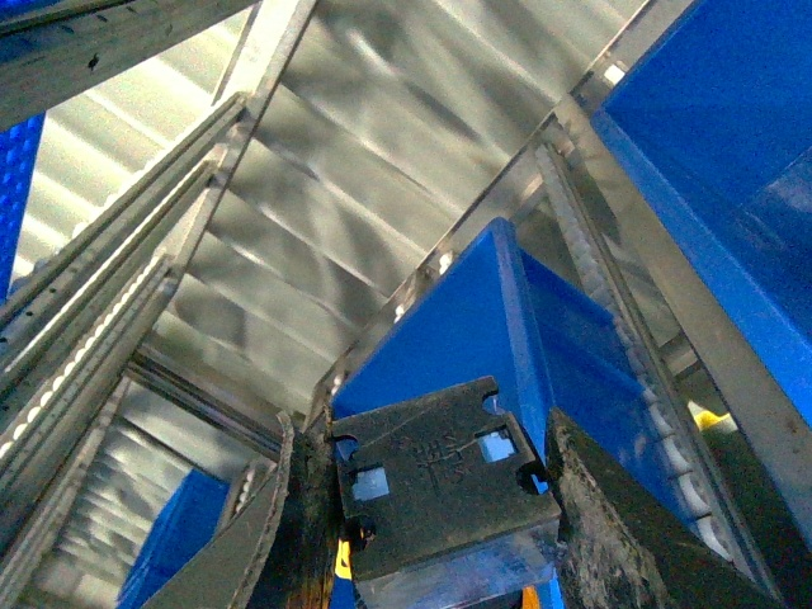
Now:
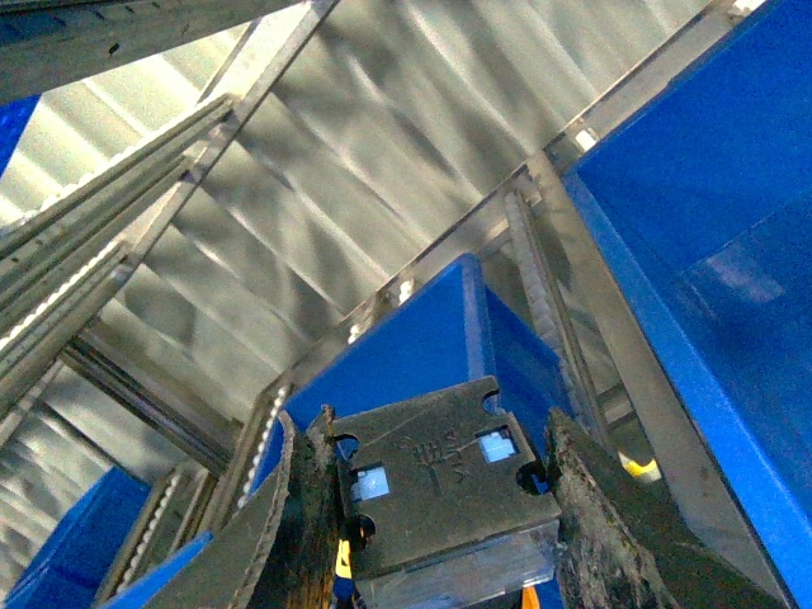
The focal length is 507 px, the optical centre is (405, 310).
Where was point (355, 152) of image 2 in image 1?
[374, 131]
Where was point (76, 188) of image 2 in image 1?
[103, 210]
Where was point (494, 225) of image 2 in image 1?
[528, 182]
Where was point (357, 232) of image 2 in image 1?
[388, 212]
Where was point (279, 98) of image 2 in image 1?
[289, 87]
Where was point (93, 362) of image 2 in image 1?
[155, 374]
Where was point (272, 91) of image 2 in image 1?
[281, 82]
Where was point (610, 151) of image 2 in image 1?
[641, 81]
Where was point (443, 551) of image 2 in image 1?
moved
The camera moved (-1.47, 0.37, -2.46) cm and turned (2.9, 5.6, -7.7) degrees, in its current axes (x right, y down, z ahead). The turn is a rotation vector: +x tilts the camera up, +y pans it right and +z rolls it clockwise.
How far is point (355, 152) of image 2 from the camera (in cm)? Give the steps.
Same point in image 1: (374, 131)
Lens distortion: small
Without the rotation = (374, 131) rotated by (-2.9, -5.6, 7.7) degrees = (347, 152)
Shift in x = 347 - 355 = -8 px, too small to triangulate
Estimated depth: about 115.2 cm
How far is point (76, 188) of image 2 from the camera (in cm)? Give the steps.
Same point in image 1: (103, 210)
Lens distortion: small
Without the rotation = (103, 210) rotated by (-2.9, -5.6, 7.7) degrees = (51, 186)
Shift in x = 51 - 76 = -25 px
Pixels from centre = 51 - 405 = -354 px
Depth = (focal length * move right - pixels from centre * move ahead) / shift = (507 * (-1.47) - (-354) * (-2.46)) / (-25) = (-745.29 - 870.84) / (-25) = -1616.13 / (-25) = 64.6 cm
